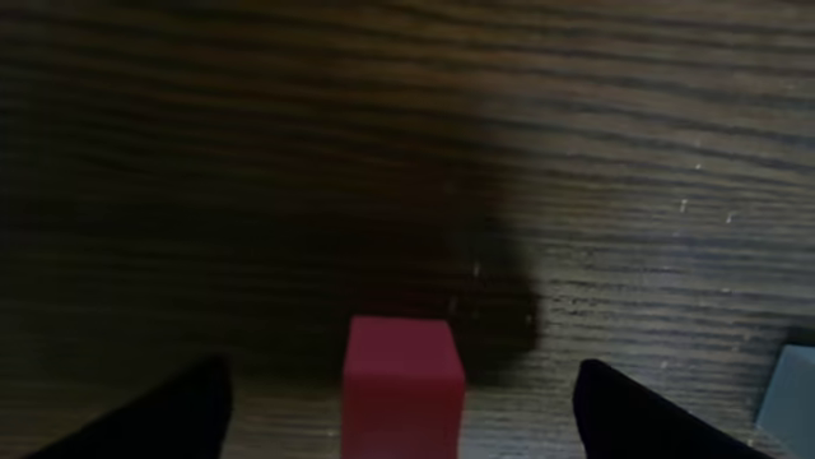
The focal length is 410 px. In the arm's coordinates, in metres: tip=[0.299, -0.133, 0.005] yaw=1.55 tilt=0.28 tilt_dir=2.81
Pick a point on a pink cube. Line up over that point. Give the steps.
Pink cube: at (401, 384)
Spot straight below the gripper: (399, 383)
Error right in the image ≈ 0.000 m
Error up in the image ≈ 0.009 m
Image right, in the arm's axes = (cos(yaw), sin(yaw)) = (cos(1.55), sin(1.55)) = (0.021, 1.000)
Image up, in the arm's axes = (-sin(yaw), cos(yaw)) = (-1.000, 0.021)
Move = error right × image right + error up × image up = 0.000 × (0.021, 1.000) + 0.009 × (-1.000, 0.021) = (-0.009, 0.000) m
Goal = tip + move = (0.299, -0.133) + (-0.009, 0.000) = (0.290, -0.133) m
Distance to move = √((-0.009)² + 0.000²) = 0.009 m
Lined up to begin with (within 0.02 m)? 0.009 < 0.02, so yes
